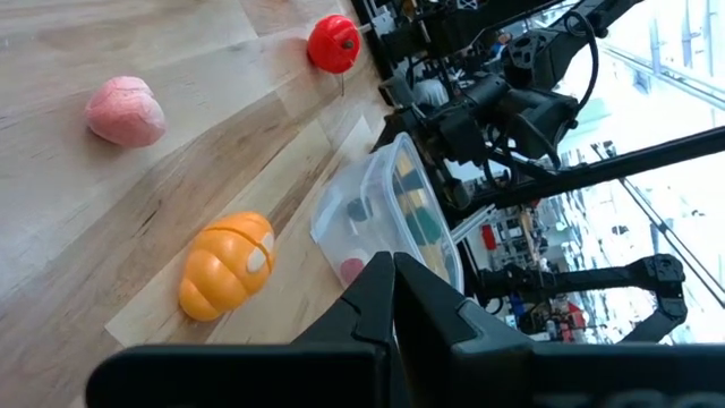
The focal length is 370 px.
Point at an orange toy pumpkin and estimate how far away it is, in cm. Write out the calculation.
Position in the image: (230, 261)
Edge pixels: (180, 301), (271, 227)
Size in the image = sqrt((271 - 180)^2 + (301 - 227)^2) = 117 px
Real size ≈ 6.1 cm
Depth = focal length * real size / size in the image = 370 * 6.1 / 117 = 19.3 cm
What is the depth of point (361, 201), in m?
0.278
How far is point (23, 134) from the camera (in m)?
0.143
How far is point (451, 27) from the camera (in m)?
0.629
